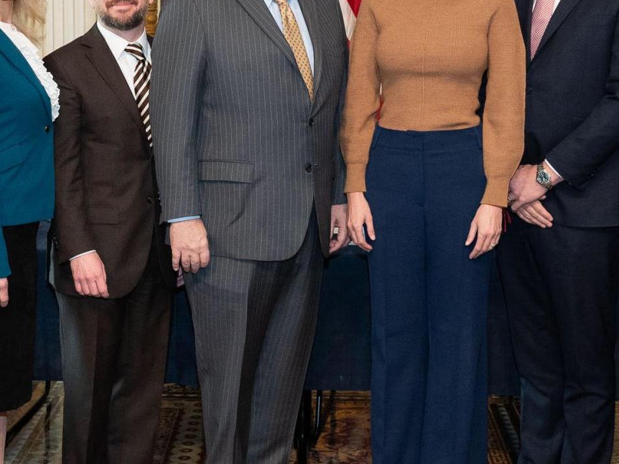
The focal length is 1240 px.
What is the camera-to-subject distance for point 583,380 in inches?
131

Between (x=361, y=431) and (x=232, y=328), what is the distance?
4.52 ft

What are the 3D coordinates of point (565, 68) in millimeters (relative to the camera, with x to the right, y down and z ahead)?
(665, -426, 3216)

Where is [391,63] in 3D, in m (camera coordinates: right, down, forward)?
(0.21, -0.42, 3.10)

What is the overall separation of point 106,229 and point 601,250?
129cm

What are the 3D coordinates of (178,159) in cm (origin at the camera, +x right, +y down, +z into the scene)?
(-33, -18, 305)

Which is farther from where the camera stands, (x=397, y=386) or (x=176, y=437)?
(x=176, y=437)

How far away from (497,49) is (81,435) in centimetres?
147

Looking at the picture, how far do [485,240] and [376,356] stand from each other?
1.39 ft

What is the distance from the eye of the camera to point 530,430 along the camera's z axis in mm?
3534

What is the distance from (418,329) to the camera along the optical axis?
127 inches

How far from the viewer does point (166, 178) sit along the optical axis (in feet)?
10.1

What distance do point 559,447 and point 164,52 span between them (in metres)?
1.58

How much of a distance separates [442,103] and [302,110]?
13.8 inches

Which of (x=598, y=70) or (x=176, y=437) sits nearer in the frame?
(x=598, y=70)

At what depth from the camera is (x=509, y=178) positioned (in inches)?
123

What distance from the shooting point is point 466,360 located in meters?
3.20

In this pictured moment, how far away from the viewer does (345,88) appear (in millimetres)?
3271

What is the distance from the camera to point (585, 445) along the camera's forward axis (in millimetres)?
3369

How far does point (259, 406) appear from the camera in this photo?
3340mm
